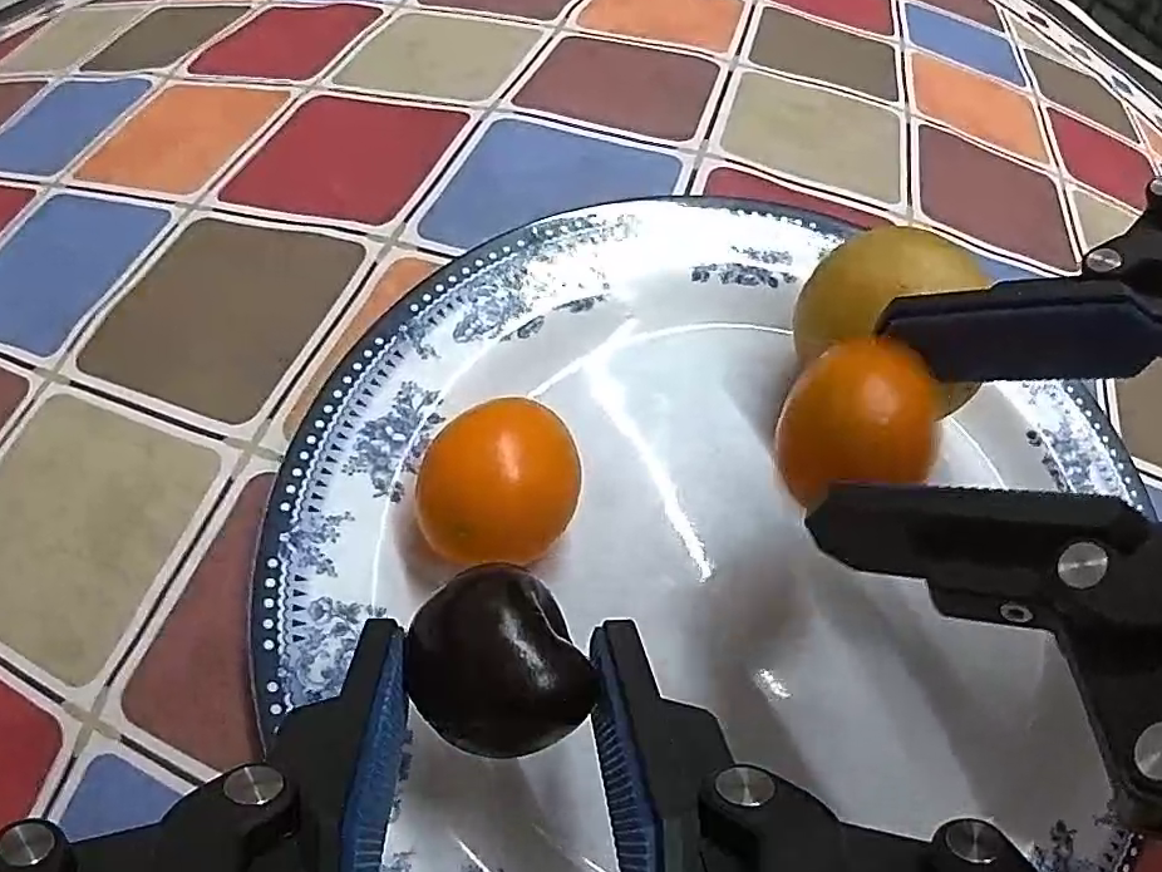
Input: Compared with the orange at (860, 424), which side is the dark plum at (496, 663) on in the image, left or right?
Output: left
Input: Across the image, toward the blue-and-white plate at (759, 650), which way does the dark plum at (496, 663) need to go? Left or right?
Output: right
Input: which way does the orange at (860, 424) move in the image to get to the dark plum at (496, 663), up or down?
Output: down
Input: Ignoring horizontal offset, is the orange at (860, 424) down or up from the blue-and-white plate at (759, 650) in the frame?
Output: up
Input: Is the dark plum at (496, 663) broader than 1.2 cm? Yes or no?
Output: yes
